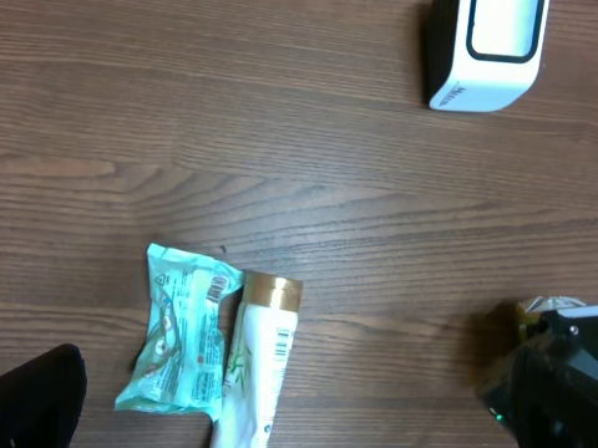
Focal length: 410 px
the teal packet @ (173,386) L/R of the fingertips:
left
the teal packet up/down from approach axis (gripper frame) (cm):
down: 17.1
